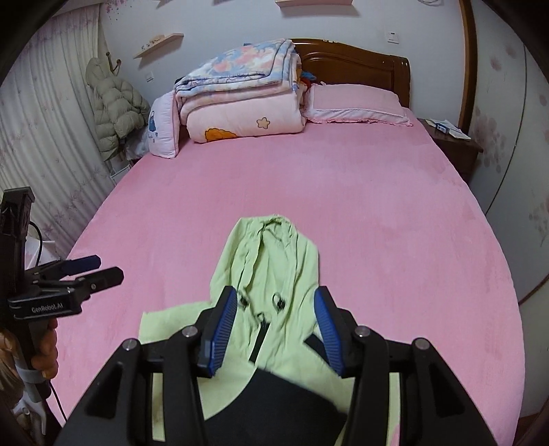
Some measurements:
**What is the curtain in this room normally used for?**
Covering a window and blocking light

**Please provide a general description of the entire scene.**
The photo shows a bedroom with a large bed covered by a pink sheet, with folded bedding and pillows near its wooden headboard. A light green garment with a dark lower section is spread out on the bed, and the blue-tipped fingers of a gripper extend towards it. A second black device is held by a hand at the left edge, and a puffy jacket hangs near a curtain in the background.

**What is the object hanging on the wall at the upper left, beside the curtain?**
A light grey-green puffy jacket

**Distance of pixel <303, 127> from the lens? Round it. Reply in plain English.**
Somewhere near 35 inches.

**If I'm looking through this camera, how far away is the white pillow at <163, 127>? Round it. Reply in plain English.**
The white pillow at <163, 127> sits about 35 inches away.

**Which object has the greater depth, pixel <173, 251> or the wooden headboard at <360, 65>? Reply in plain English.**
I think the wooden headboard at <360, 65>.

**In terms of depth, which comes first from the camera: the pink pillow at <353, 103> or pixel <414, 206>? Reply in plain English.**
Should be pixel <414, 206>.

